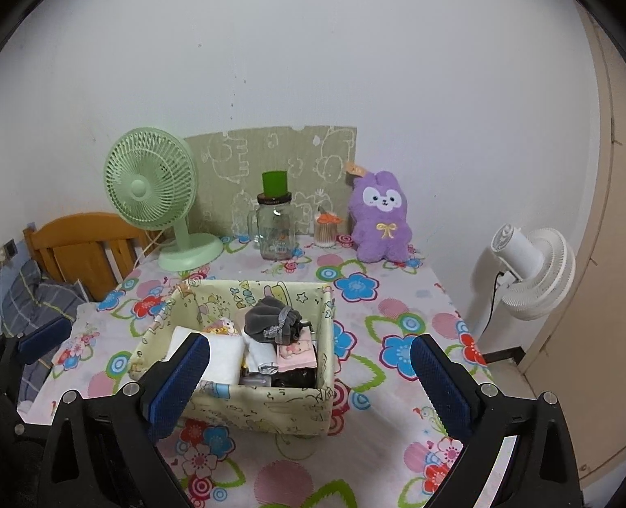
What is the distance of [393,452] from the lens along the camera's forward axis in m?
0.188

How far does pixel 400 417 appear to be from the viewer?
226 millimetres

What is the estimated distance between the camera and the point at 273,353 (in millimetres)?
249

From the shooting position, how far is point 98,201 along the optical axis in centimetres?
58.8

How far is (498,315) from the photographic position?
33.00 inches

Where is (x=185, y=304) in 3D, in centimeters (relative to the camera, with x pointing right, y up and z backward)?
(-16.5, -6.4, -29.0)

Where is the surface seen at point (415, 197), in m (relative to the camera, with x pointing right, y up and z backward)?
(0.270, 0.152, -0.612)

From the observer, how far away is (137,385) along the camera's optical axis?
0.063 m

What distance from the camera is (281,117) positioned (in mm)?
527

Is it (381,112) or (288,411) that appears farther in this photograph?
(381,112)

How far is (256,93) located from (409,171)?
423 millimetres

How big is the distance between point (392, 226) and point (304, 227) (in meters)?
0.240

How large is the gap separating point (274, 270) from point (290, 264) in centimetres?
3.9

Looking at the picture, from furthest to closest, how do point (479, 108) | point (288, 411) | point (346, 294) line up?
point (479, 108)
point (346, 294)
point (288, 411)

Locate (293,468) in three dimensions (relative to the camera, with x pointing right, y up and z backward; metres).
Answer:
(-0.018, -0.209, -0.179)

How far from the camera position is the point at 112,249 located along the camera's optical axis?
652 millimetres

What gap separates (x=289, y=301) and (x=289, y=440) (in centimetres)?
16.5

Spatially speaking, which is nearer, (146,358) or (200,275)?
(146,358)

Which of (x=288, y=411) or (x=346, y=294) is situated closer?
(x=288, y=411)

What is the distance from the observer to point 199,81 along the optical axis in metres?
0.466

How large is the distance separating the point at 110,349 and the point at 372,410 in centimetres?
40.5

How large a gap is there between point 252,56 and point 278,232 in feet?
1.427

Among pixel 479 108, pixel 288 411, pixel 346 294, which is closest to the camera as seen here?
pixel 288 411
